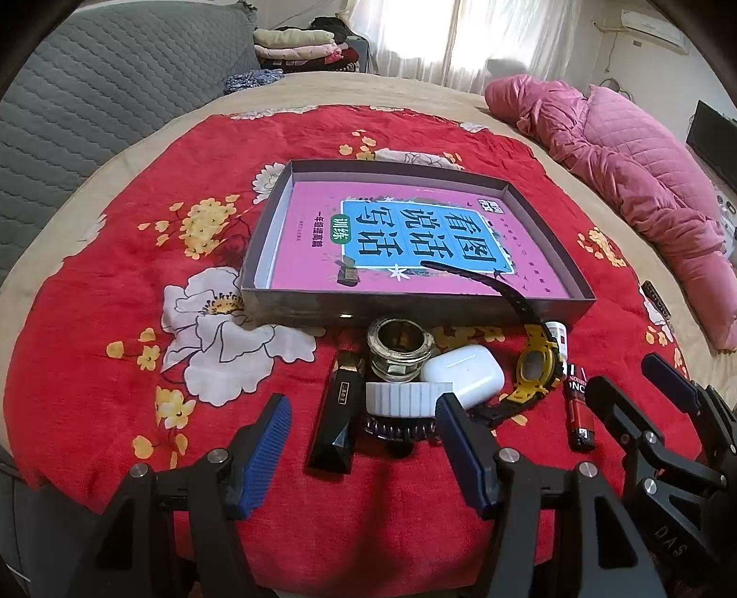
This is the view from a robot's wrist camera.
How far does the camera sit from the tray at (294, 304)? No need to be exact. 19 centimeters
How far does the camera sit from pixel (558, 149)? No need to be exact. 65 centimeters
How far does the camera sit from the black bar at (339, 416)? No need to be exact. 14 centimeters
